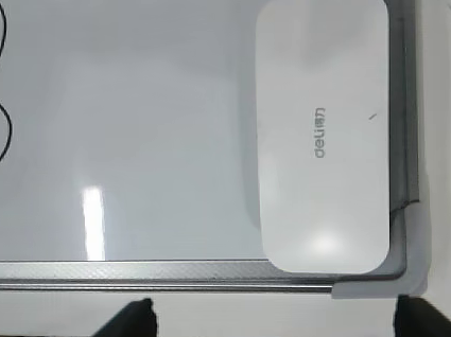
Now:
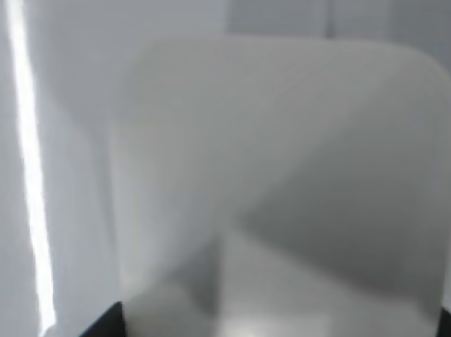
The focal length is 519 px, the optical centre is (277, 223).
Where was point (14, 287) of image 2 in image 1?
[92, 173]
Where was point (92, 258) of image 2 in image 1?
[141, 137]
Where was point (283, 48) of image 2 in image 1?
out of view
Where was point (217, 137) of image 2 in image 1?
out of view
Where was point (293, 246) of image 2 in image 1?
out of view
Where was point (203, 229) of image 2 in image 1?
out of view
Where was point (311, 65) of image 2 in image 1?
out of view
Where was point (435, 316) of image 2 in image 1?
on the gripper
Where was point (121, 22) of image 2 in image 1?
out of view
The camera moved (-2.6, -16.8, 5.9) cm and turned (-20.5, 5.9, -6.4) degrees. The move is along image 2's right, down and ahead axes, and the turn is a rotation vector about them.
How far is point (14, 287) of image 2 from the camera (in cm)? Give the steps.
Same point in image 1: (92, 173)
Lens distortion: small
Corrected for the turn = (92, 173) rotated by (20.5, -5.9, 6.4) degrees = (22, -66)
Shift in y = -66 - 287 = -353 px
Pixels from centre = -66 - 223 = -289 px
Depth = (focal length * move down - pixels from centre * move ahead) / shift = (519 * (-16.8) - (-289) * 5.9) / (-353) = (-8719.2 - (-1705.1)) / (-353) = -7014.1 / (-353) = 19.9 cm
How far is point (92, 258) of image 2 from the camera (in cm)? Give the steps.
Same point in image 1: (141, 137)
Lens distortion: small
Corrected for the turn = (141, 137) rotated by (20.5, -5.9, 6.4) degrees = (81, -105)
Shift in y = -105 - 258 = -363 px
Pixels from centre = -105 - 223 = -328 px
Depth = (focal length * move down - pixels from centre * move ahead) / shift = (519 * (-16.8) - (-328) * 5.9) / (-363) = (-8719.2 - (-1935.2)) / (-363) = -6784 / (-363) = 18.7 cm
